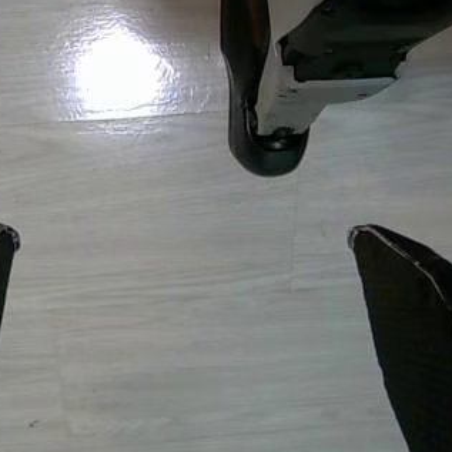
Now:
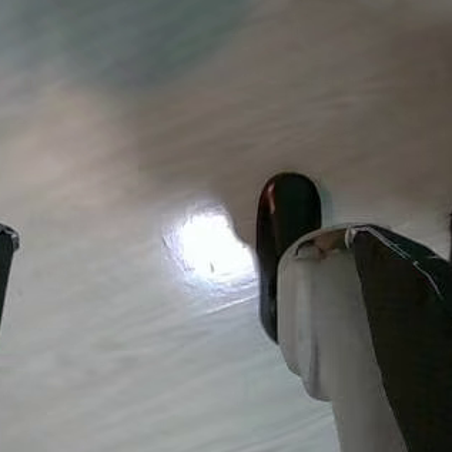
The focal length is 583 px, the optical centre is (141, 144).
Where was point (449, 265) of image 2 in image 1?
on the gripper
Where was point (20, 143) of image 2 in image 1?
out of view
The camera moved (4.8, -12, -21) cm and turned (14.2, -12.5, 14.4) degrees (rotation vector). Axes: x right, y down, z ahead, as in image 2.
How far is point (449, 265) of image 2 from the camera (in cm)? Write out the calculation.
In image 1: it moves with the camera, so can't triangulate
Depth by eye ≈ 8.9 cm
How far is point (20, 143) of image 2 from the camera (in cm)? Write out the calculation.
In image 1: out of view, so can't triangulate
Depth by eye ≈ 66.1 cm
